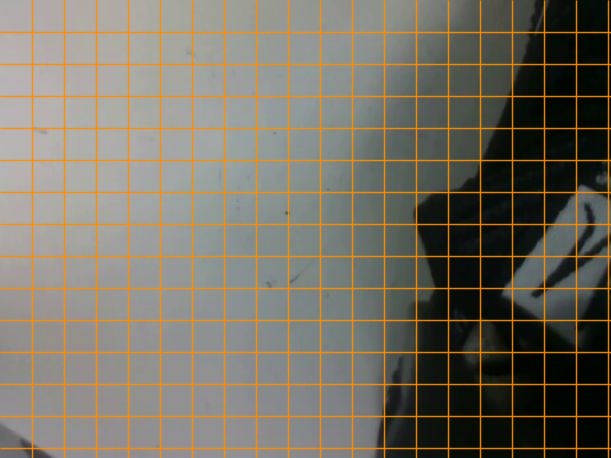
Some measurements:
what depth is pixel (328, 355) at 226 mm
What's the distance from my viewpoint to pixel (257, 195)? 235 mm
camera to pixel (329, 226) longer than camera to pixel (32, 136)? No
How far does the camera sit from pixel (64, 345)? 274 mm
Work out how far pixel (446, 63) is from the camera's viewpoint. 209 mm
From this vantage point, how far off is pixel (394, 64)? 215 mm
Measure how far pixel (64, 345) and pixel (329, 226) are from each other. 143 mm
